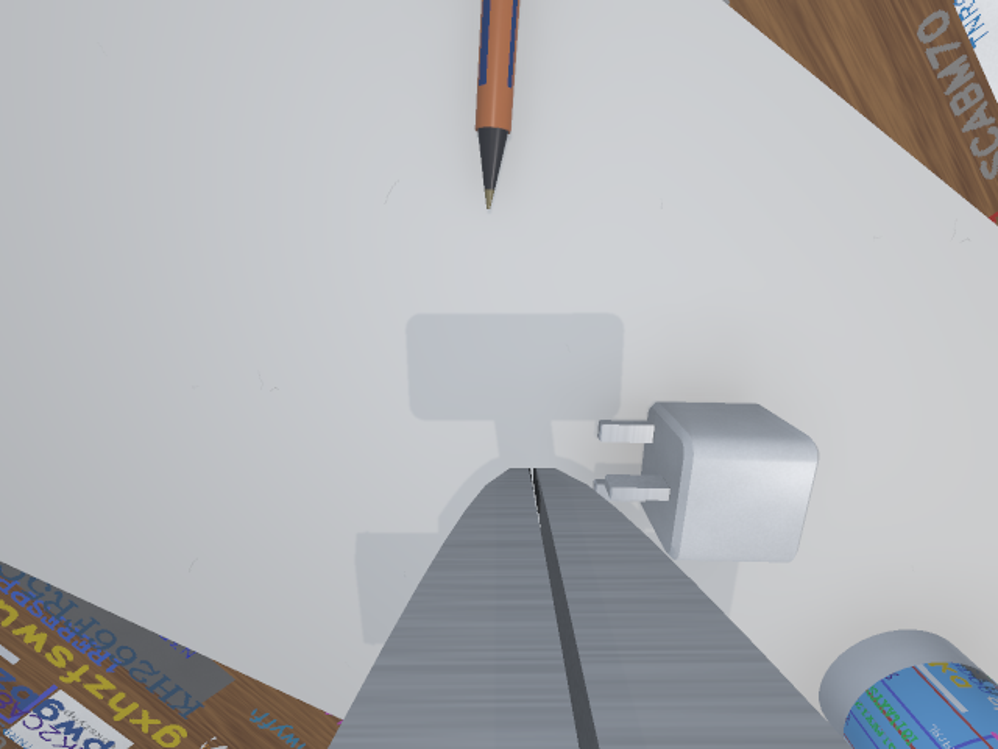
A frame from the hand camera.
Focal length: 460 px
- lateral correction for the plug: right
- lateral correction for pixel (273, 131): left
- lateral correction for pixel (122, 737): left
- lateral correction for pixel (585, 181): right
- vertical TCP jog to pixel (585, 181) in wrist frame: 8.3 centimeters up
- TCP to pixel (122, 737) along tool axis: 2.7 centimeters
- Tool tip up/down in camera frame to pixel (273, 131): up
